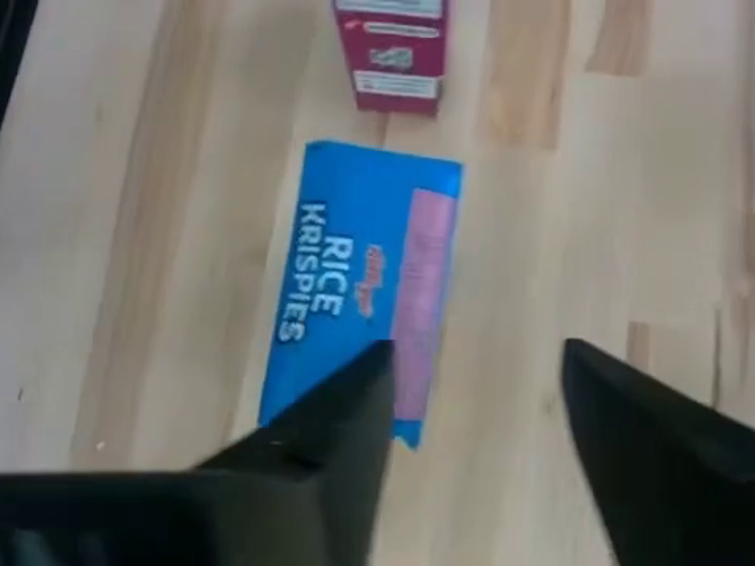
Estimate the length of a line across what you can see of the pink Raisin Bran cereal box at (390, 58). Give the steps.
True size ≈ 4.1 cm
Opposite edges: (346, 58), (445, 58)
Size in pixels = 445 - 346 = 99 px
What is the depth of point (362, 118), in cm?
25.8
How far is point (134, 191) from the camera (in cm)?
24.7
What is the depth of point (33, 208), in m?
0.243
